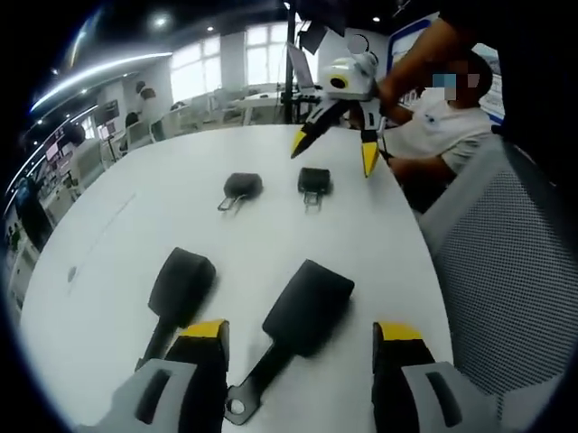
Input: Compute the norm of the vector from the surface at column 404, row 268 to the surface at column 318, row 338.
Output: ~132 millimetres
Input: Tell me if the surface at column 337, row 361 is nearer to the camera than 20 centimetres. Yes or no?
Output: Yes
